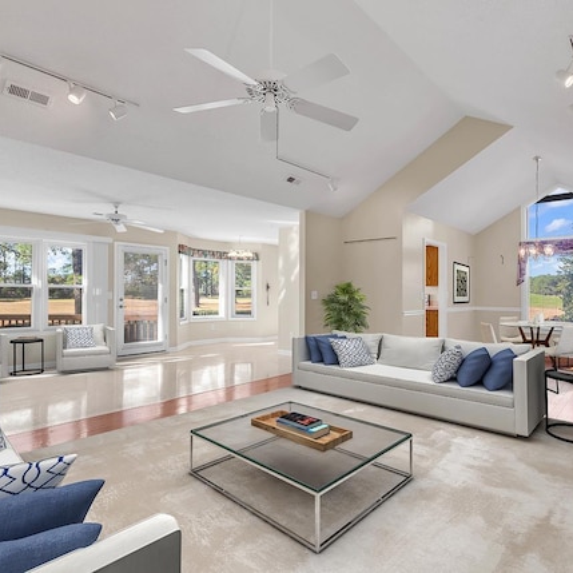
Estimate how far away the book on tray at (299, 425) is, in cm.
266.0
